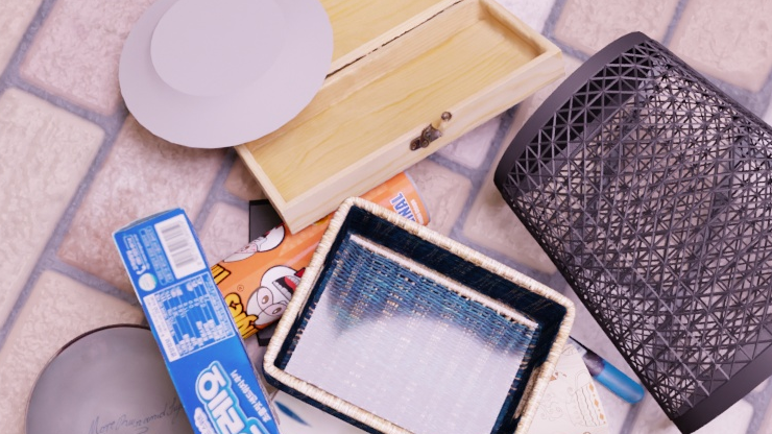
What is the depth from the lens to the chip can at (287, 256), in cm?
76.2
